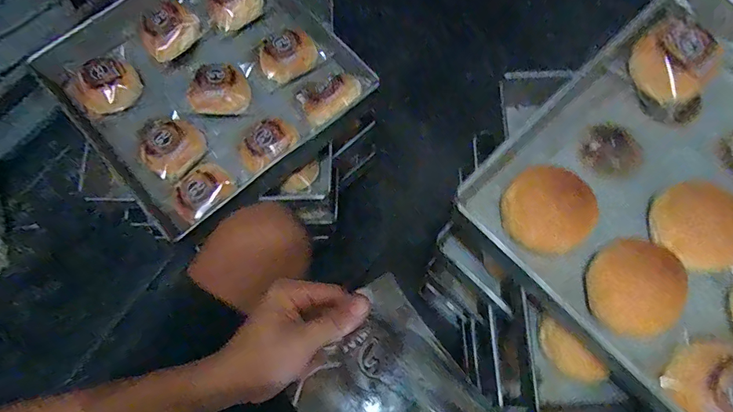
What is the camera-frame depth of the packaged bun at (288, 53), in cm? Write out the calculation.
Edge pixels: (261, 69), (313, 42)
Physical span across the view ≈ 10.1 cm
Apparent span = √((313 − 261)² + (69 − 42)²) = 59 px
Focal length ≈ 410 px
Depth = focal length × physical span / apparent span = 410 × 10.1 / 59 = 70.2 cm
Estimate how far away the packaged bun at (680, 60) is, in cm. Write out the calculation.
Edge pixels: (699, 25), (647, 97)
Physical span across the view ≈ 10.6 cm
Apparent span = √((699 − 647)² + (97 − 25)²) = 89 px
Depth = focal length × physical span / apparent span = 410 × 10.6 / 89 = 48.8 cm
